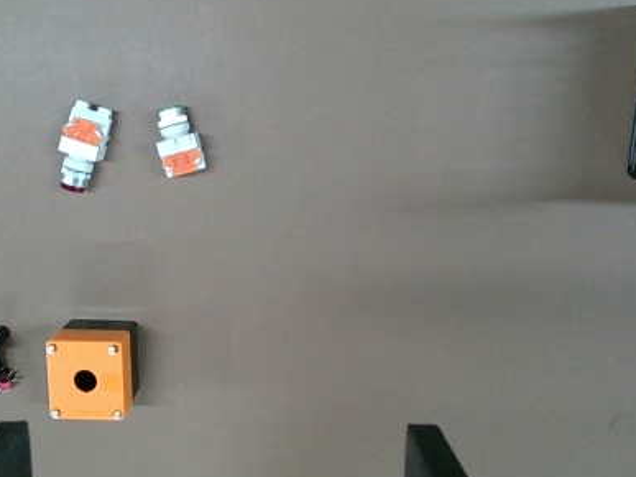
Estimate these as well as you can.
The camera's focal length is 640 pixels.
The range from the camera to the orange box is 59 cm.
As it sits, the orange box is 6 cm tall.
